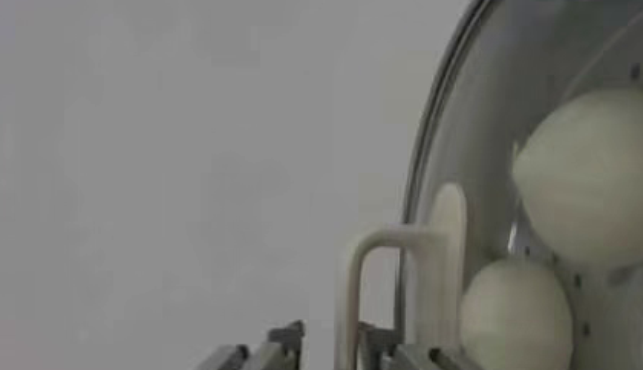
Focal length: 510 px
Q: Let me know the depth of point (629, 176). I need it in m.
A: Roughly 0.19 m from the viewpoint.
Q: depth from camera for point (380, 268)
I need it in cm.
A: Roughly 51 cm from the viewpoint.
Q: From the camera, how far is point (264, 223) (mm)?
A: Estimated at 503 mm.
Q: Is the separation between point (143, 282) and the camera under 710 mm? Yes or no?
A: yes
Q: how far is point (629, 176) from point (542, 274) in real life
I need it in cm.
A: approx 8 cm
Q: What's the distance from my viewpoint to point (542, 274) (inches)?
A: It's about 10 in away.
